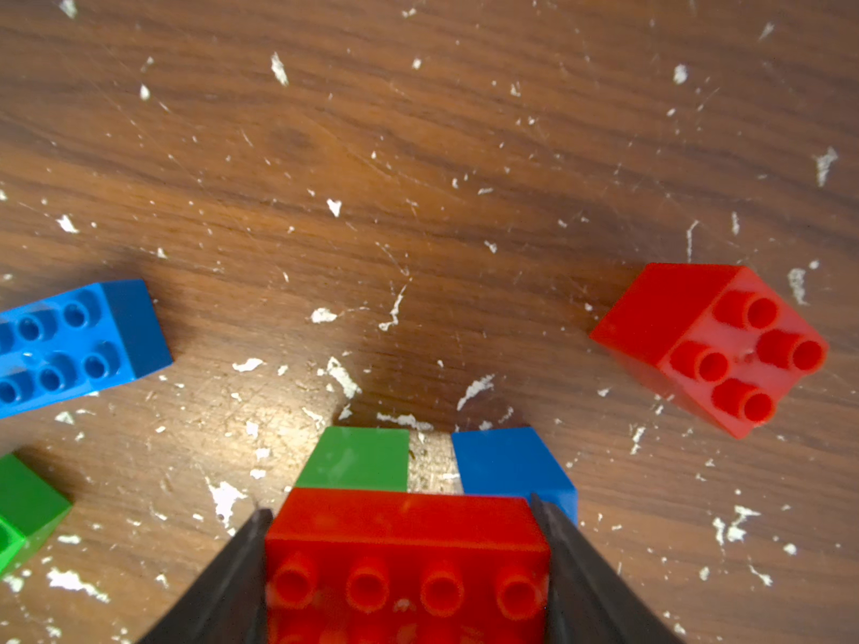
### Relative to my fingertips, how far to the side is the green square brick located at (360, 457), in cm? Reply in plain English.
Probably 1.1 cm left.

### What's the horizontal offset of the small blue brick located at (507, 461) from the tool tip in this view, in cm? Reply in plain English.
Just about 3.6 cm right.

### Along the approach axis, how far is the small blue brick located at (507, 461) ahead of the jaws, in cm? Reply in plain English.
It's 2.4 cm.

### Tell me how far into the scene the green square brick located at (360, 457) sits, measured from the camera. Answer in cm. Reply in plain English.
11.3 cm from the camera.

